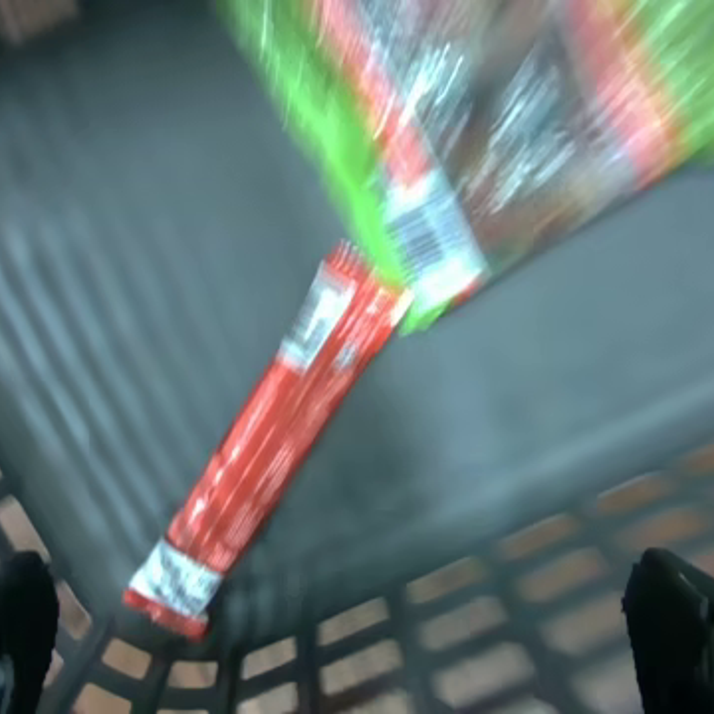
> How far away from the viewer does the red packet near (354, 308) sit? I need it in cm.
23.1 cm
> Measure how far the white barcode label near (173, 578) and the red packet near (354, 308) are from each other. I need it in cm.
11.9 cm
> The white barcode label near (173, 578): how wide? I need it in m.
0.027 m
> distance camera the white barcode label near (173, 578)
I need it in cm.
23.7 cm
